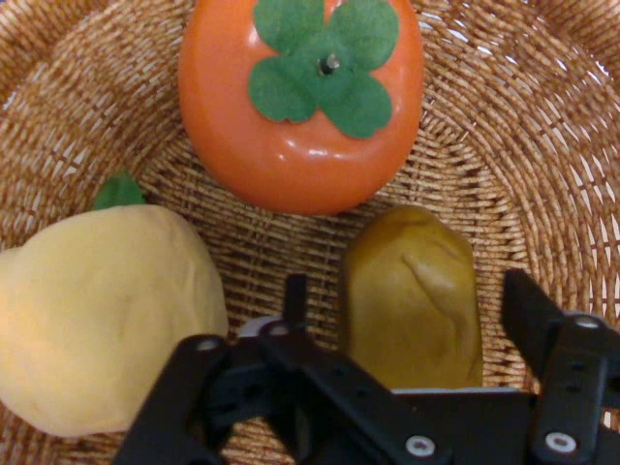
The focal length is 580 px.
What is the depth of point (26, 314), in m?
0.17
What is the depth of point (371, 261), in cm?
19.1
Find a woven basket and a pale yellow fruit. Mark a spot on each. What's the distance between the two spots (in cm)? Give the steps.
Woven basket: at (513, 162), depth ≈ 24.0 cm
Pale yellow fruit: at (102, 293), depth ≈ 17.0 cm
Difference across the image ≈ 15.0 cm
Depth difference = 24.0 - 17.0 = 7.0 cm
Straight-line distance = √(difference across the image² + depth difference²) = √(15.0² + 7.0²) = 16.6 cm
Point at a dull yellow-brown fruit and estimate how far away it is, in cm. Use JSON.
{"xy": [410, 325], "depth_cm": 18.7}
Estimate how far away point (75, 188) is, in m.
0.24
